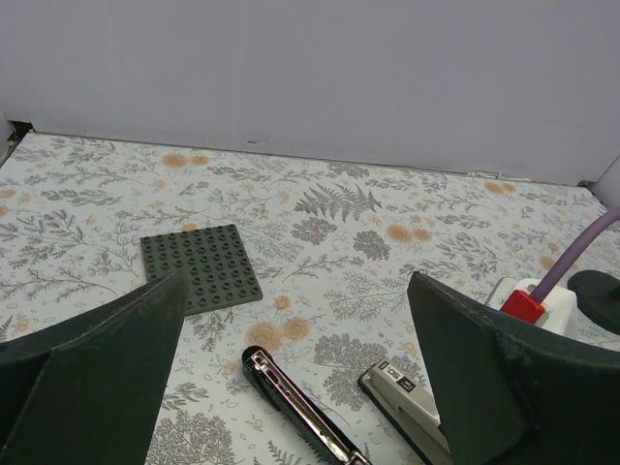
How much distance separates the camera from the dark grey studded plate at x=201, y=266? The dark grey studded plate at x=201, y=266 sits about 47.7 centimeters away.
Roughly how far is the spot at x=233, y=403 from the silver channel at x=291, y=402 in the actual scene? Just about 6.0 centimeters.
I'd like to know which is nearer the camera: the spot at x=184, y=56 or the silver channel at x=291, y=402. The silver channel at x=291, y=402 sits closer.
